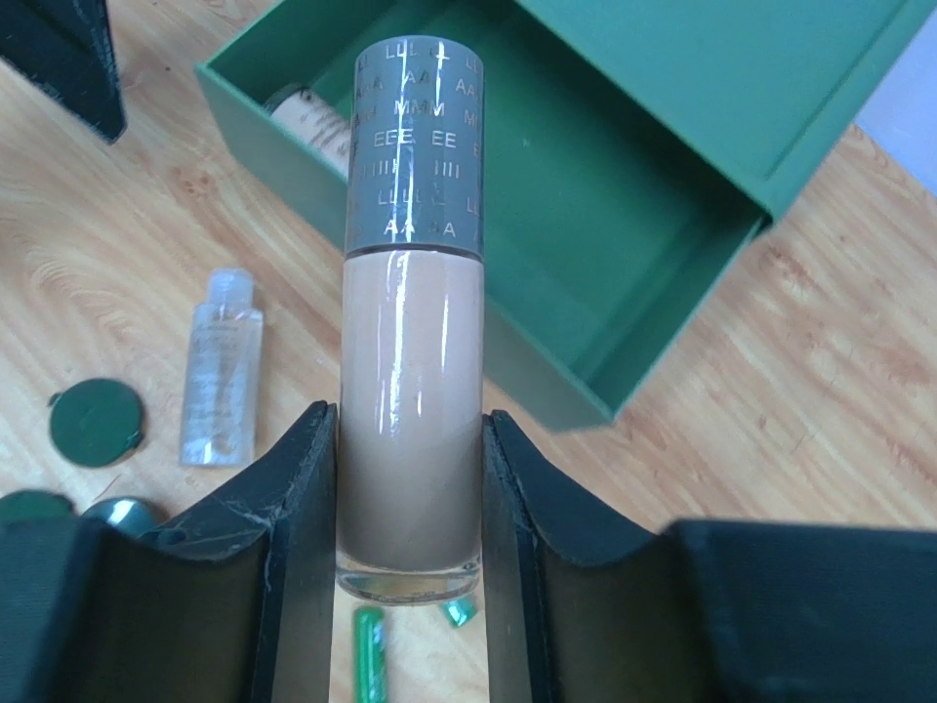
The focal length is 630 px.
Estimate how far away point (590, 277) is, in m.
0.28
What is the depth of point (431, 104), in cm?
13.3
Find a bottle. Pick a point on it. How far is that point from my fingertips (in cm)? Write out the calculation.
Where the fingertips would meet: pixel (413, 422), depth ≈ 14.9 cm
Bottle: pixel (226, 323), depth ≈ 36.1 cm
Ahead = object depth - fingertip depth = 36.1 - 14.9 = 21.2 cm
Right of the fingertips ≈ -10.8 cm
Down from the fingertips ≈ -3.2 cm
Straight-line distance = √(ahead² + right² + down²) = √(21.2² + (-10.8)² + (-3.2)²) = 24.0 cm
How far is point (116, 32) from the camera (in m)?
0.44
